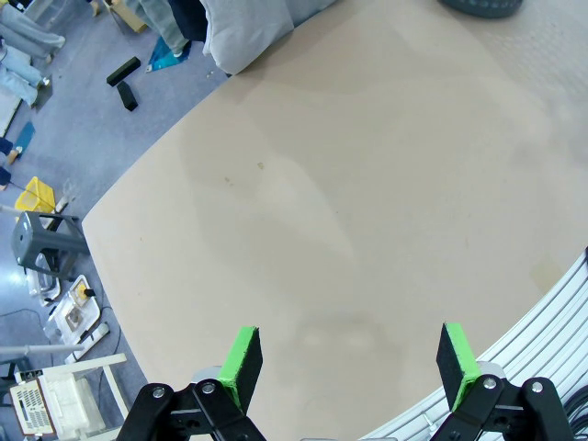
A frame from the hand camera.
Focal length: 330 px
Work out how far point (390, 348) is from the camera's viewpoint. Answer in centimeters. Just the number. 39.0
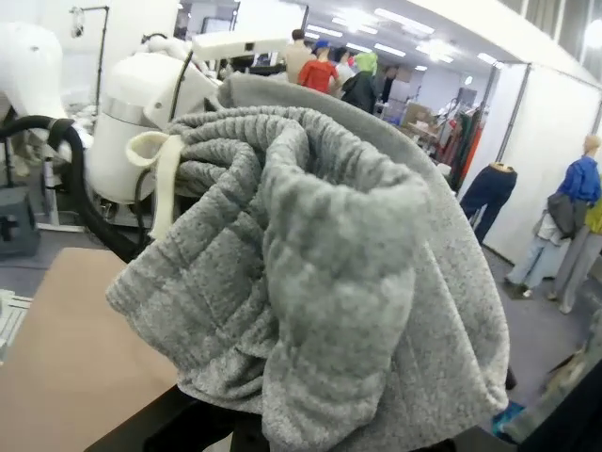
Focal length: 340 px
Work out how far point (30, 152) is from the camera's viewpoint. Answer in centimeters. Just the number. 230.6
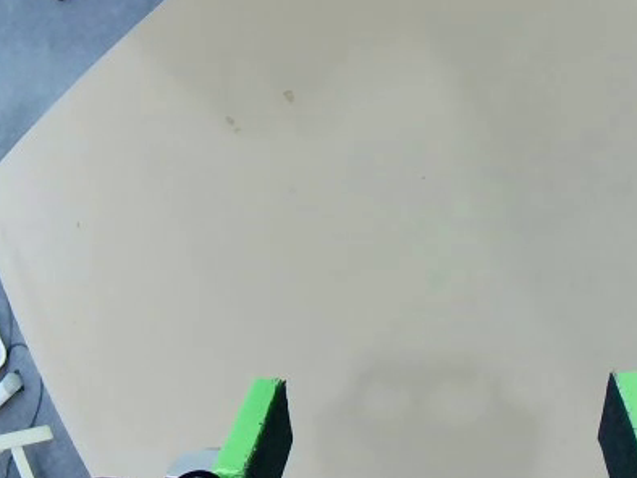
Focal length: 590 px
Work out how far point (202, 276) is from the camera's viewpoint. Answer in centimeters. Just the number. 48.9
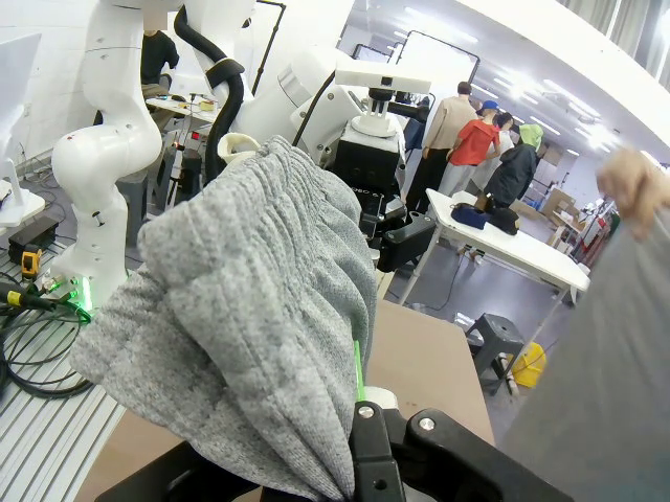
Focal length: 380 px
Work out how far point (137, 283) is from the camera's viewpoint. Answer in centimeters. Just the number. 8.1
